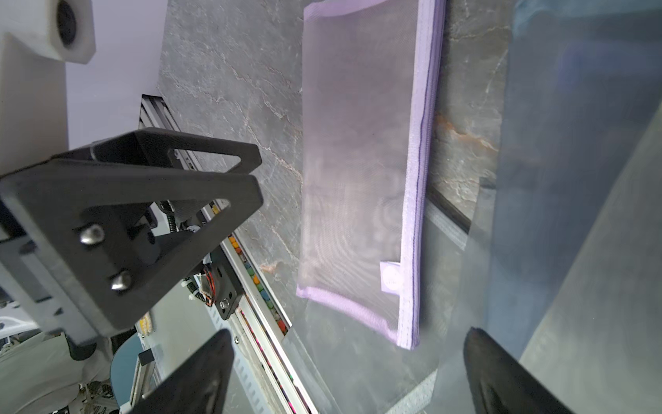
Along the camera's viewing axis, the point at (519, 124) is 12.9 cm out.
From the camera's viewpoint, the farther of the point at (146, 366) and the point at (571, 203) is the point at (146, 366).
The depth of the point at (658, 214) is 10.1 cm.
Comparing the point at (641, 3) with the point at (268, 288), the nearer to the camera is the point at (641, 3).
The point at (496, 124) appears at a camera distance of 13.6 cm.
